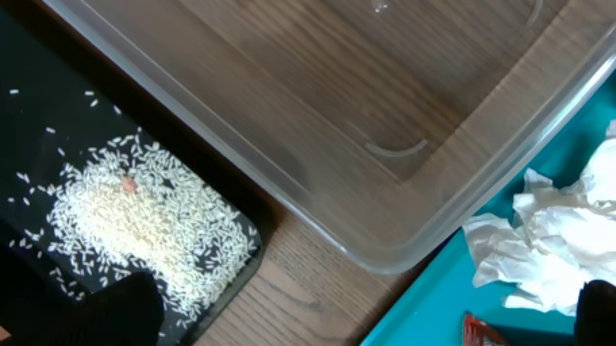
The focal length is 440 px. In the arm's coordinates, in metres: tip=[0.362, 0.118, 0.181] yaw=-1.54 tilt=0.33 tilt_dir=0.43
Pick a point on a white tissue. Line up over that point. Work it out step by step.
White tissue: pixel (599, 227)
Spot straight below the gripper: (406, 149)
Gap right in the image ≈ 0.101 m
Gap up in the image ≈ -0.029 m
Image right, in the arm's axes = (cos(yaw), sin(yaw)) = (cos(-1.54), sin(-1.54)) = (0.031, -1.000)
Image up, in the arm's axes = (-sin(yaw), cos(yaw)) = (1.000, 0.031)
Move = gap right · image right + gap up · image up = 0.101 · (0.031, -1.000) + (-0.029) · (1.000, 0.031) = (-0.026, -0.102) m
Goal = tip + move = (0.362, 0.118) + (-0.026, -0.102) = (0.336, 0.016) m
Length of the move = √((-0.026)² + (-0.102)²) = 0.105 m
Lined up already (within 0.02 m)? 0.105 ≥ 0.02, so no
